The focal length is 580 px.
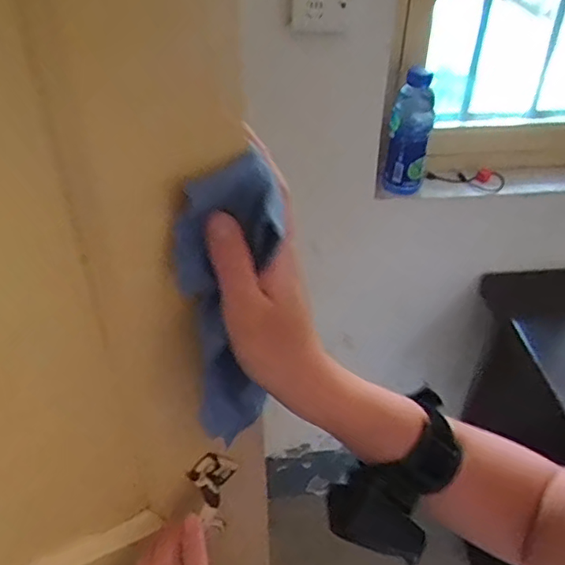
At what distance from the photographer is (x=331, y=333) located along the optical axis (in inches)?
52.27

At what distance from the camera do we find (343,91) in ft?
2.790

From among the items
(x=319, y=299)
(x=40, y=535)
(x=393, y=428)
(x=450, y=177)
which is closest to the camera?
(x=393, y=428)

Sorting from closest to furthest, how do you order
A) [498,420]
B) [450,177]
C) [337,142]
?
[337,142] → [450,177] → [498,420]

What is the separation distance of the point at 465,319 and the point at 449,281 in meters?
0.134

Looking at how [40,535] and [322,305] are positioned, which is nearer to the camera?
[40,535]

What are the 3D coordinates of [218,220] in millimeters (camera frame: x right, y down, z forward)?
(-31, -30, 282)

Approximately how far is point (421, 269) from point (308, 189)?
0.280m

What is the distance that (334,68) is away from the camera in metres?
0.823

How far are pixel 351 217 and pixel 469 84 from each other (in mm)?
371

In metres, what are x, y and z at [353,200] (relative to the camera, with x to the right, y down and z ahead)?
(0.127, -0.145, 1.025)

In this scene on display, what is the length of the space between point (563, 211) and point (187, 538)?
89.2cm

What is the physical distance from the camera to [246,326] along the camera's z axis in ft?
0.970

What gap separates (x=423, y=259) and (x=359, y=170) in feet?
0.810

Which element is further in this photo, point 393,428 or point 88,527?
point 88,527

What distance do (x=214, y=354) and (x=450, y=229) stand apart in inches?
31.89

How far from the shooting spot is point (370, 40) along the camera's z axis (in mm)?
785

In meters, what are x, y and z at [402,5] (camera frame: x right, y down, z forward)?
(0.179, -0.414, 0.860)

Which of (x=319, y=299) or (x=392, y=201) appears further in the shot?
(x=319, y=299)

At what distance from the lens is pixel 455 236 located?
104.2 centimetres

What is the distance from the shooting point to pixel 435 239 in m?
1.055

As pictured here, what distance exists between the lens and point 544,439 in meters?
1.410

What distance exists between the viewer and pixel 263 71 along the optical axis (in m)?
0.900
